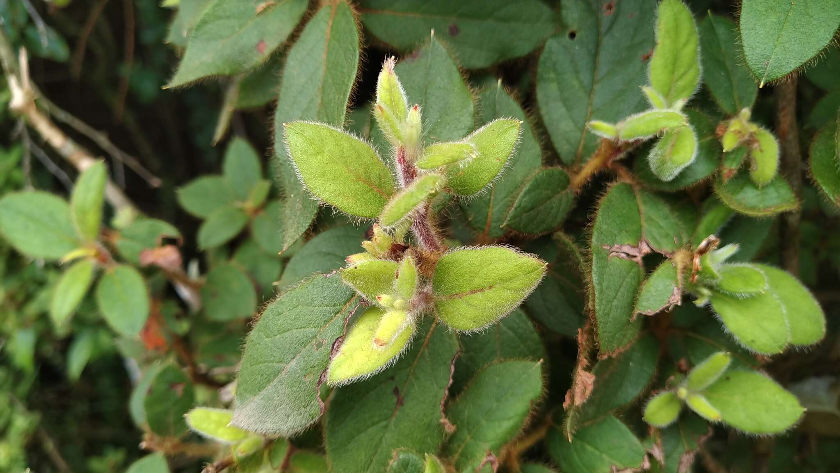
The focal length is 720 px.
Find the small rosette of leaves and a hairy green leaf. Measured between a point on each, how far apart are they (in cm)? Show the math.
Small rosette of leaves: pixel (727, 399), depth ~ 22.5 cm
Hairy green leaf: pixel (291, 356), depth ~ 20.4 cm
Gap across the image ~ 13.4 cm
Depth gap = 22.5 - 20.4 = 2.1 cm
Distance = sqrt(gap across the image**2 + depth gap**2) = sqrt(13.4**2 + 2.1**2) = 13.6 cm
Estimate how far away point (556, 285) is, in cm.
23.5
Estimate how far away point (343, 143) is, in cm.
19.2
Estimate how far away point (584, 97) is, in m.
0.236
